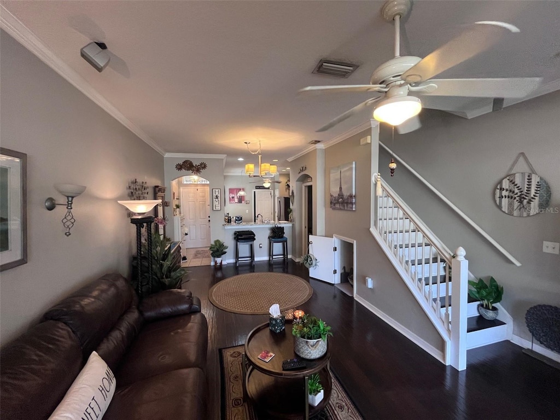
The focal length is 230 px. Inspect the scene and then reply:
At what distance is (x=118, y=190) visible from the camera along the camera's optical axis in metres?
2.83

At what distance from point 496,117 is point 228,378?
160 inches

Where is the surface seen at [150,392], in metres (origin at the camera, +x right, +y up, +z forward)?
(-0.78, -1.10, 1.39)

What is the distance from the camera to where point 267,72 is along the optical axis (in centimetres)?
191

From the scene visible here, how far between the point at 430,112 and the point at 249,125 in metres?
2.75

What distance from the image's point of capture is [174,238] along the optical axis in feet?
17.9

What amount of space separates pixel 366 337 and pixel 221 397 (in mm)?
1693

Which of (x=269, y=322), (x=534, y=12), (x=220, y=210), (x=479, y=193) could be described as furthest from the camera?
(x=220, y=210)

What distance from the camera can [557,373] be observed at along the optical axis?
6.91 ft

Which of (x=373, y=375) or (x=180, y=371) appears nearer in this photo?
(x=180, y=371)

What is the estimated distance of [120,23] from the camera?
136cm

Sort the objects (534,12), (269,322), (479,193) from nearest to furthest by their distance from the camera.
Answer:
(534,12), (269,322), (479,193)

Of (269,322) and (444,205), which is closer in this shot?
(269,322)

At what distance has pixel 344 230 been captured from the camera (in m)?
4.06

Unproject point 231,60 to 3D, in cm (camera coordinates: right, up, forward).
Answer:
(-37, 113, 174)

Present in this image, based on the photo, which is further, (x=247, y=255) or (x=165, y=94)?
(x=247, y=255)

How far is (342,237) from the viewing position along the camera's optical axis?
163 inches

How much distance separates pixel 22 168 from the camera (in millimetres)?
1412

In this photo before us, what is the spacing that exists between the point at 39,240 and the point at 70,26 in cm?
138

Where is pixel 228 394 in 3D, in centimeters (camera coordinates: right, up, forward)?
(-43, -154, 193)

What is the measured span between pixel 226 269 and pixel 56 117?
4252 mm

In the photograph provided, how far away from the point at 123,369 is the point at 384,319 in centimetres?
291

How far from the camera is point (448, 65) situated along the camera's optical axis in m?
1.06
